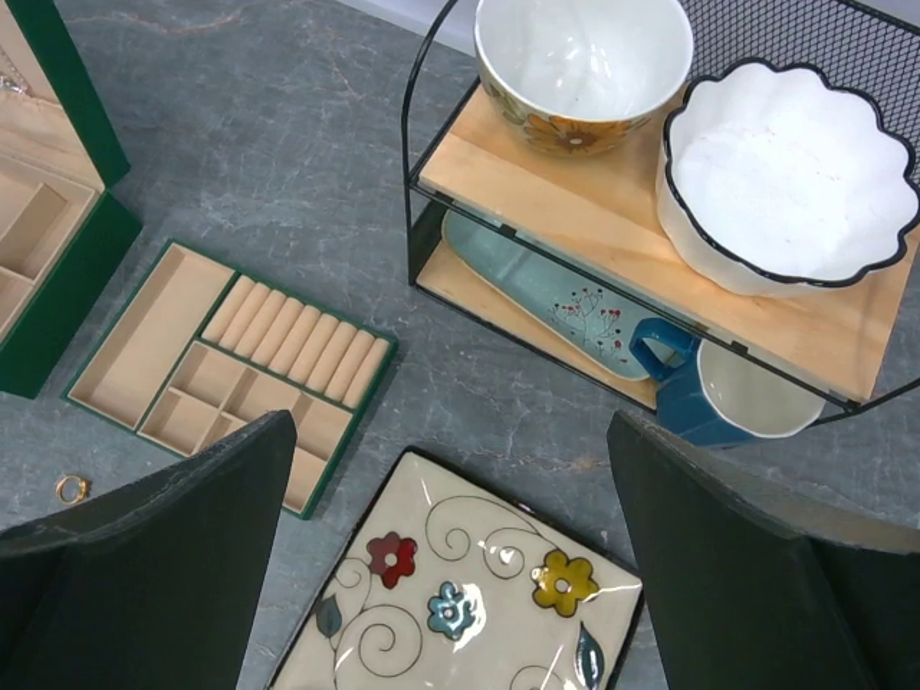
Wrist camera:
Give me the position of the blue mug, taking the gripper's closed fingertip point as the reference, in millimetres along the camera axes (x right, y down, z forward).
(162, 12, 198)
